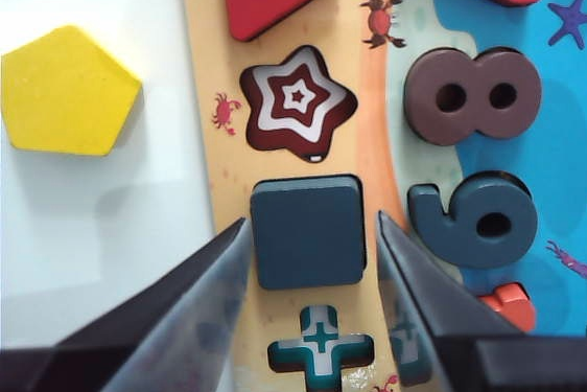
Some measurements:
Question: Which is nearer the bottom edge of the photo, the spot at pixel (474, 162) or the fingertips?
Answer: the fingertips

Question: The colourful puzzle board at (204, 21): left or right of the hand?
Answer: left

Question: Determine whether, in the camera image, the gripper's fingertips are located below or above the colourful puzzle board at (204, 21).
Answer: below

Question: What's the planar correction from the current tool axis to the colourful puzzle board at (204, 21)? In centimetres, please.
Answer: left: 3.0, up: 5.4

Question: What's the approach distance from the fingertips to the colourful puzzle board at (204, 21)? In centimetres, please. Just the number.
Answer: 2.3

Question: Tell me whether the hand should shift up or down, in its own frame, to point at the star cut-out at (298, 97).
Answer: up

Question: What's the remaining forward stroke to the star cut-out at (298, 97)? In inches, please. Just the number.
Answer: 0.9

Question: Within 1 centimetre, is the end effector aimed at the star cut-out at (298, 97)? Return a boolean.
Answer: false

